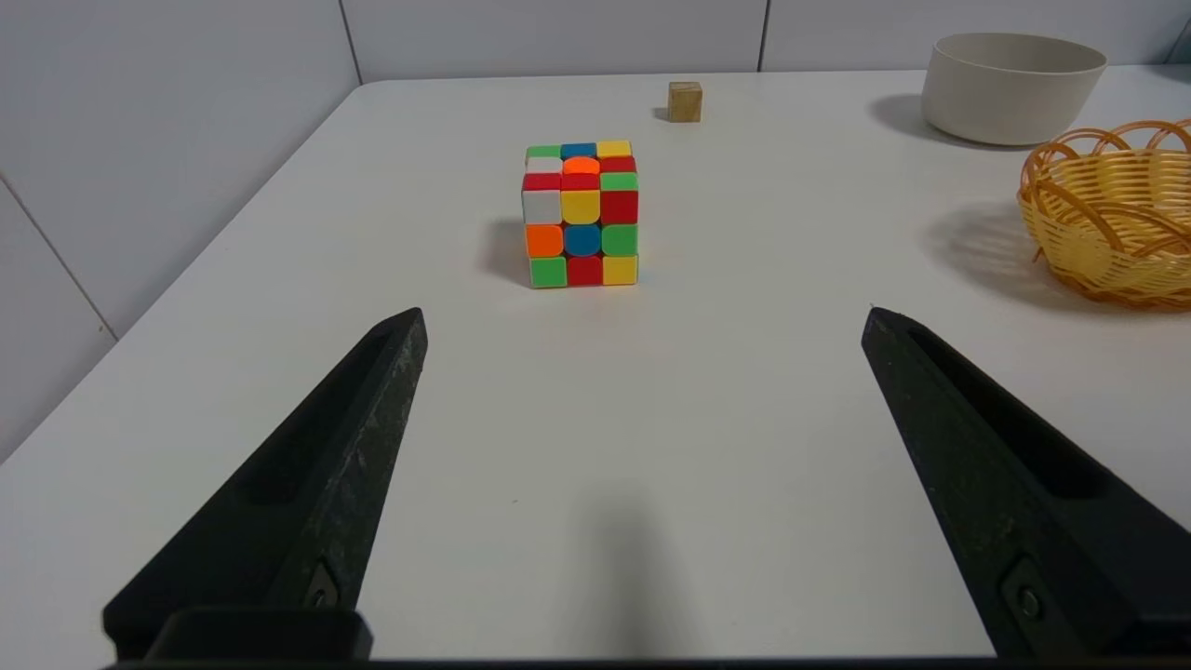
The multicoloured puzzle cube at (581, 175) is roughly 5.4 cm across.
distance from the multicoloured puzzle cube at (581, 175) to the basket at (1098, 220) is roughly 23.2 cm
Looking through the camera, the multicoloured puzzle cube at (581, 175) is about 29.0 cm away.
